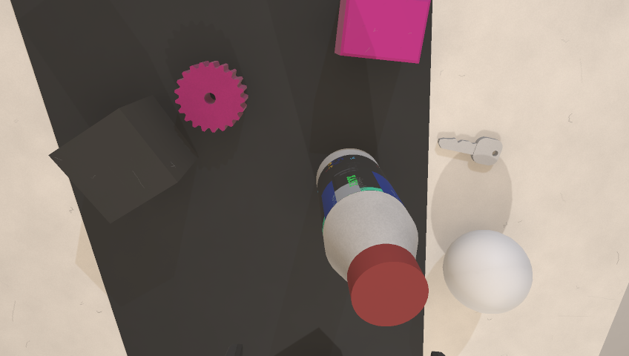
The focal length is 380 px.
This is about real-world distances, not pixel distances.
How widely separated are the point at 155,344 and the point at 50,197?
0.458ft

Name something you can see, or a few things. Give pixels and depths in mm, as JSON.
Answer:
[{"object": "key", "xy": [475, 149], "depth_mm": 259}, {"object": "gear", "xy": [202, 101], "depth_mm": 225}, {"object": "ball", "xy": [487, 271], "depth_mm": 238}, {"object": "block", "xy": [382, 29], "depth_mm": 197}, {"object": "bottle", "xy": [370, 239], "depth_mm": 158}]

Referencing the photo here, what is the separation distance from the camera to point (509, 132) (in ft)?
0.851

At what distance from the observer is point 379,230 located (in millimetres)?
160

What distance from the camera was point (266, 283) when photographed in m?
0.291

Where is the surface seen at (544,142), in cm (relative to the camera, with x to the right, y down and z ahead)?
(15.9, -2.5, 26.3)

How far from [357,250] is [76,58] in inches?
8.04

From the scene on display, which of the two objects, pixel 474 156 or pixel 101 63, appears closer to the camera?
pixel 101 63

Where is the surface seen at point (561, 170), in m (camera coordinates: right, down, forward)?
(0.176, -0.005, 0.271)

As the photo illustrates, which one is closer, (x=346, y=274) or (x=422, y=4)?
(x=346, y=274)

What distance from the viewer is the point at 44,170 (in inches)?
10.05

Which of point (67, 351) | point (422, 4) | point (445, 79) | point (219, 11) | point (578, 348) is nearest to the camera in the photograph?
point (422, 4)

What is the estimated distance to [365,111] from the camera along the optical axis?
0.813ft

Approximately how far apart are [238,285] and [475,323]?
0.199 m

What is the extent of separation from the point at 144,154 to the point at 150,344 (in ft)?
0.607

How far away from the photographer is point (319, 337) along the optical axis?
1.021 feet

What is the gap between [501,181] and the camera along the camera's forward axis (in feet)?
0.892

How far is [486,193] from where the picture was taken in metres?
0.275
